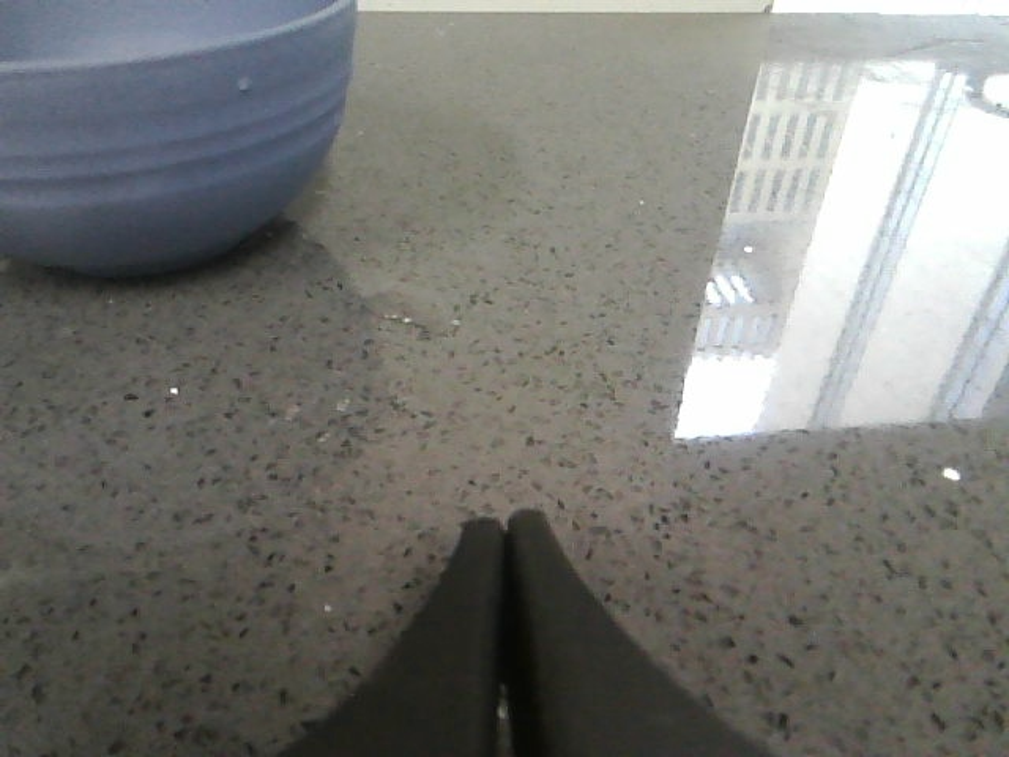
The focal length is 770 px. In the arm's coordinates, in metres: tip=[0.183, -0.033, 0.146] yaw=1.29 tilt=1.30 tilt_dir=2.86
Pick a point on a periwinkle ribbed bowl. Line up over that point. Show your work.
Periwinkle ribbed bowl: at (166, 125)
Spot straight below the gripper: (514, 690)
Offset right in the picture ≈ -0.075 m
Offset up in the picture ≈ 0.097 m
Picture right, in the arm's axes = (cos(yaw), sin(yaw)) = (cos(1.29), sin(1.29)) = (0.277, 0.961)
Picture up, in the arm's axes = (-sin(yaw), cos(yaw)) = (-0.961, 0.277)
Move = offset right × picture right + offset up × picture up = -0.075 × (0.277, 0.961) + 0.097 × (-0.961, 0.277) = (-0.114, -0.045) m
New position = tip + move = (0.183, -0.033) + (-0.114, -0.045) = (0.069, -0.078) m
Distance to move = √((-0.114)² + (-0.045)²) = 0.123 m
Lined up before moving (within 0.02 m)? 0.123 ≥ 0.02, so no
